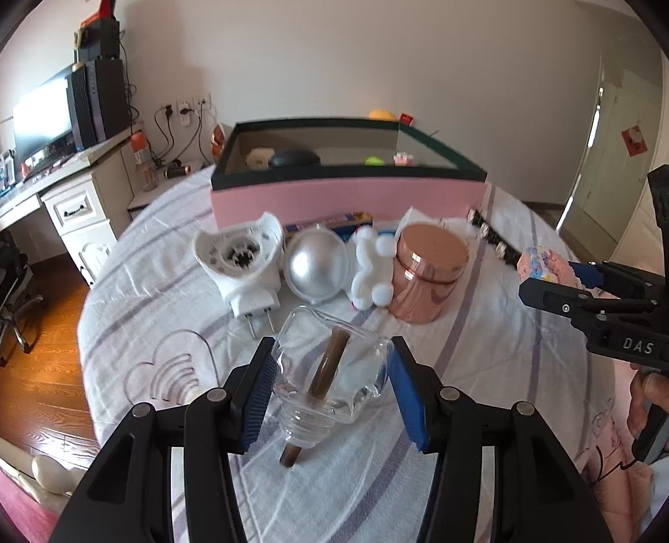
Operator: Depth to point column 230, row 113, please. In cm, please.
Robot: 106.5 cm
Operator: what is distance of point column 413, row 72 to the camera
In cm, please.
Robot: 112.4 cm
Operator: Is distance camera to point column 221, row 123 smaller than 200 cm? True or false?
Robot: True
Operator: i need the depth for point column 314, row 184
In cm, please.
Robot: 21.7 cm
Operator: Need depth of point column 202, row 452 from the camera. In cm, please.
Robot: 4.9 cm
